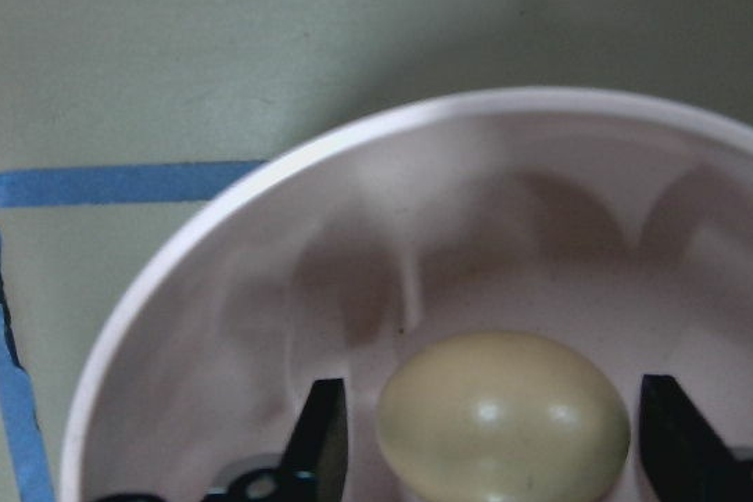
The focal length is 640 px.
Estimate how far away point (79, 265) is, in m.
0.168
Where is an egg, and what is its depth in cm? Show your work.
Position in the image: (494, 418)
Endpoints: (376, 419), (627, 419)
Size in pixels = 627 - 376 = 251 px
Actual size ~ 5.9 cm
Depth = focal length * actual size / size in pixels = 640 * 5.9 / 251 = 15.0 cm
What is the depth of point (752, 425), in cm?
14.7
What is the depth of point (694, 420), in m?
0.128
